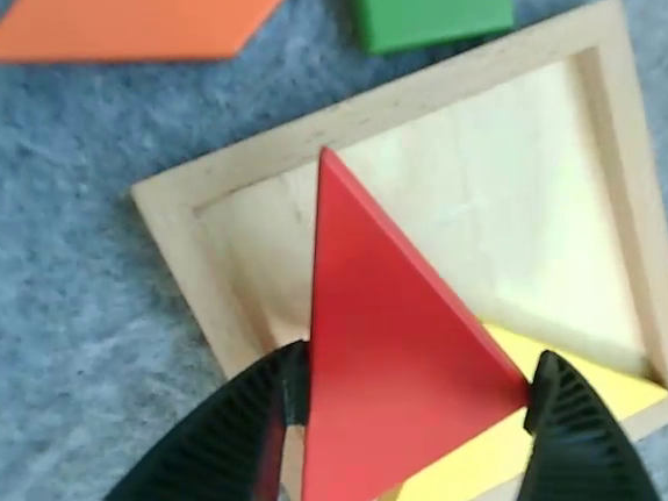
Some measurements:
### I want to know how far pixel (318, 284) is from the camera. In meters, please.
The camera is 0.098 m from pixel (318, 284).

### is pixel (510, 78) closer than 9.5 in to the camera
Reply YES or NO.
YES

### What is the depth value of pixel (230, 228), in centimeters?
12.0 cm.

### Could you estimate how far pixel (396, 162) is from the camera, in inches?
5.0 in.

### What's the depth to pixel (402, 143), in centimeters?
The camera is 12.6 cm from pixel (402, 143).

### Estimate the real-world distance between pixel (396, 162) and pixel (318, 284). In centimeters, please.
It's about 4.3 cm.

